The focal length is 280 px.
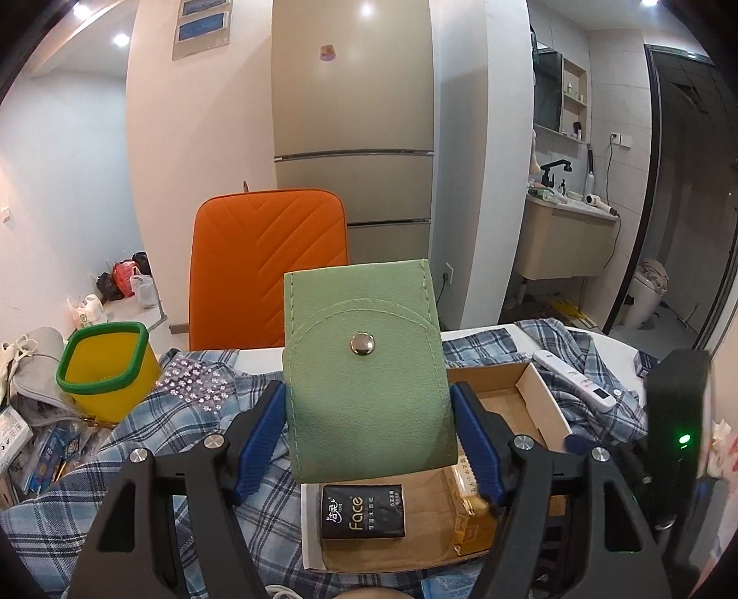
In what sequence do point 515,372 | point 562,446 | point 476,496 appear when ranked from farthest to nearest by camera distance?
point 515,372 → point 562,446 → point 476,496

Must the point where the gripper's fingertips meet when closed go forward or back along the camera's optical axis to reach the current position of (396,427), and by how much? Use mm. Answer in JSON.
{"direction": "back", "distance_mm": 25}

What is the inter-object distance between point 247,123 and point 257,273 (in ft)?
3.44

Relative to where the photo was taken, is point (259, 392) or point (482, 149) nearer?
point (259, 392)

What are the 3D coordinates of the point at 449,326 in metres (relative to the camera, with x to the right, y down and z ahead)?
(0.441, 0.084, 1.496)

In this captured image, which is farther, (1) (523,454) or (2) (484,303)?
(2) (484,303)

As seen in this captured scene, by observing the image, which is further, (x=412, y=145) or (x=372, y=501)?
(x=412, y=145)

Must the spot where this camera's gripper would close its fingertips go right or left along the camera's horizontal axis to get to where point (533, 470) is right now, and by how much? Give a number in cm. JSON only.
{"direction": "right", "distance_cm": 4.5}

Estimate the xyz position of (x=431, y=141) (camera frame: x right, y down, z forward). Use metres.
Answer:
(0.210, -0.569, 0.810)

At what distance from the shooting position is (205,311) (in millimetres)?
557

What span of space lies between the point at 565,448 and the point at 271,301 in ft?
1.74

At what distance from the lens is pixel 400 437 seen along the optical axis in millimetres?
105

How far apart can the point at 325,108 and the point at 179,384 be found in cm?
83.1

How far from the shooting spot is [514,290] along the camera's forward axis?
183.0 centimetres

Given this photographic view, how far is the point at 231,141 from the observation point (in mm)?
1083

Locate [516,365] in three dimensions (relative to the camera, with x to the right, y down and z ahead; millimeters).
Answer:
(167, 61, 286)

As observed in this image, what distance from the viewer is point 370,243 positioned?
3.197 ft

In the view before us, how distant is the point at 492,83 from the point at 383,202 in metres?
0.70

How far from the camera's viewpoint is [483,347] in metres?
0.38

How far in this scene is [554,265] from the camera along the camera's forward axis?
49.86 inches

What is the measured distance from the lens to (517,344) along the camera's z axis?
0.38 m

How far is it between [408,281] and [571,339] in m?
0.38

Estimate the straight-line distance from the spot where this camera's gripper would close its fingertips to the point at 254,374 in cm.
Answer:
24.7

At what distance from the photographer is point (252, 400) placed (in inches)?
11.41

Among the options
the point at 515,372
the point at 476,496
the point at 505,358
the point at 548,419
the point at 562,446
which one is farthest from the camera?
the point at 505,358

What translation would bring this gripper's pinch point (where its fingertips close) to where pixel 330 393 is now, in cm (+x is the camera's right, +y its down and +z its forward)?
(-1.5, -0.2, -2.0)

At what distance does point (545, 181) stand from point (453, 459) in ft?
6.18
